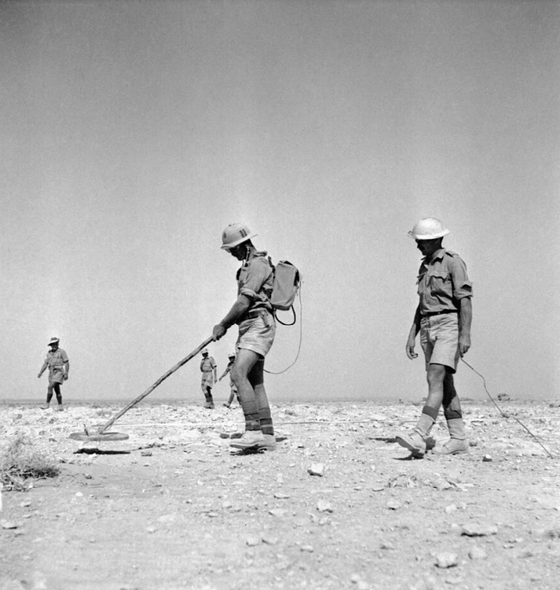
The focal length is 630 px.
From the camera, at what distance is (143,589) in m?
2.82

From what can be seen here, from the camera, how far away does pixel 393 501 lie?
428 centimetres

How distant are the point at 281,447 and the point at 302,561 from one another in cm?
396

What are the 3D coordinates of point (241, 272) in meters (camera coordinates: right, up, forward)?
(-0.43, 0.25, 7.06)

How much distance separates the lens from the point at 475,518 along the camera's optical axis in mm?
3922

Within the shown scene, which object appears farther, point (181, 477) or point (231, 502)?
point (181, 477)

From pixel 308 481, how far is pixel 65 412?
548 inches

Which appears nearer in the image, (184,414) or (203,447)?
(203,447)

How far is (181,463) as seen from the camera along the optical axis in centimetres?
597

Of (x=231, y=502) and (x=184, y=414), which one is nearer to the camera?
(x=231, y=502)

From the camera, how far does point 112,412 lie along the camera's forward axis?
16.5 metres

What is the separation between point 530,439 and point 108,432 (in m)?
5.61

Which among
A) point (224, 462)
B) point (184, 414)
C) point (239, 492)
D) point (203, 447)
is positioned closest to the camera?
point (239, 492)

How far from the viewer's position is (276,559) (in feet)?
10.5

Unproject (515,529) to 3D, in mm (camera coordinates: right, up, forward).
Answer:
(1386, -1379, 3719)

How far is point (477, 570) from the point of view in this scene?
307cm

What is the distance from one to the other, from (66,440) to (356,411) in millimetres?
9068

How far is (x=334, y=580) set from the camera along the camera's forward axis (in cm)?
295

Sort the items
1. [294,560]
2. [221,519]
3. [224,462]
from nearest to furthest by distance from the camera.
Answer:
[294,560] → [221,519] → [224,462]

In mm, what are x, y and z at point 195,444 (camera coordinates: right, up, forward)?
(-1009, -1796, 7590)

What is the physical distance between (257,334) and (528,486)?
311cm

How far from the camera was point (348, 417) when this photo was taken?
1280cm

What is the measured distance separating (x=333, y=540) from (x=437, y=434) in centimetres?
552
